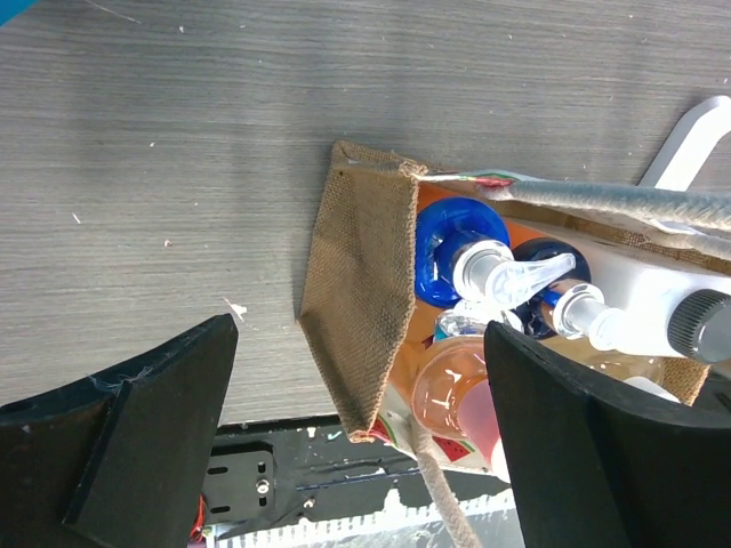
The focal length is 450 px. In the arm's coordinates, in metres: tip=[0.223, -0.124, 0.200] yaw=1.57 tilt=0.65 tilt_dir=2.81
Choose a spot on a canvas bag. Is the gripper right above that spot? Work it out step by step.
Canvas bag: at (359, 301)
Where the gripper would land: (298, 230)
Offset right in the picture ≈ 0.022 m
Offset up in the picture ≈ -0.024 m
Picture right, in the arm's axes = (cos(yaw), sin(yaw)) = (cos(1.57), sin(1.57)) = (0.001, 1.000)
Picture up, in the arm's axes = (-sin(yaw), cos(yaw)) = (-1.000, 0.001)
Move = offset right × picture right + offset up × picture up = 0.022 × (0.001, 1.000) + (-0.024) × (-1.000, 0.001) = (0.024, 0.022) m
New position = tip + move = (0.223, -0.124) + (0.024, 0.022) = (0.247, -0.102) m
Length of the move = √(0.024² + 0.022²) = 0.033 m
Lined up (within 0.02 m)? 0.033 ≥ 0.02, so no
